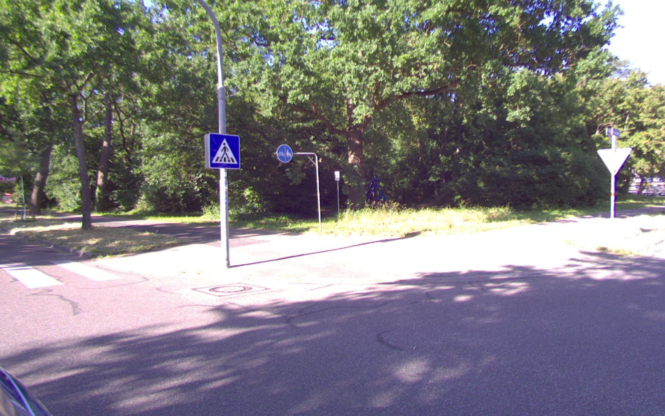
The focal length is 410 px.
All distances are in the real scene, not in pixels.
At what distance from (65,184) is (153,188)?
18032 mm

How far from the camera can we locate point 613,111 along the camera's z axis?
122 feet

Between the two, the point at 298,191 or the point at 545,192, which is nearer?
the point at 298,191

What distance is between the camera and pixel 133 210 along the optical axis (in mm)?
35140

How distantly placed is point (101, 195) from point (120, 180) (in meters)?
1.95

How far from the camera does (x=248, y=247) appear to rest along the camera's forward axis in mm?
12397

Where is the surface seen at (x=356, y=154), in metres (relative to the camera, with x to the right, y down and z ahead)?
(1.43, -3.04, 23.57)

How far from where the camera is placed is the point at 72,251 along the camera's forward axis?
12578 millimetres

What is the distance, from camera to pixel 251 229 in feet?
58.1

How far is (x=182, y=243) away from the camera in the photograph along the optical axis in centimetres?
1341

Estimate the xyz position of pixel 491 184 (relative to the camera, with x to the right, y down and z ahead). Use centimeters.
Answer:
(1061, -152, 2676)

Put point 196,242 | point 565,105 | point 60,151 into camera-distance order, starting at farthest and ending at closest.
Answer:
1. point 60,151
2. point 565,105
3. point 196,242

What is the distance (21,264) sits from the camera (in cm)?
1038

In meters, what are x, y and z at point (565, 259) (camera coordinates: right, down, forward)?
(5.52, 1.18, 9.53)

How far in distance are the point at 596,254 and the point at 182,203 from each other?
25.8 m

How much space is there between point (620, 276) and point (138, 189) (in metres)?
34.9

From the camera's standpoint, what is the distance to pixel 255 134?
77.3 feet

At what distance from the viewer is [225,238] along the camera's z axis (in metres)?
14.8

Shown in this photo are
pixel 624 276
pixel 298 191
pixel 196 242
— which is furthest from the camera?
pixel 298 191

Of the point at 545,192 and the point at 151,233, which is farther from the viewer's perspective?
the point at 545,192

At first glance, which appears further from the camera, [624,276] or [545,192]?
[545,192]

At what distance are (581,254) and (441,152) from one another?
31743mm

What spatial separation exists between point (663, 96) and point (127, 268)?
44.4 metres
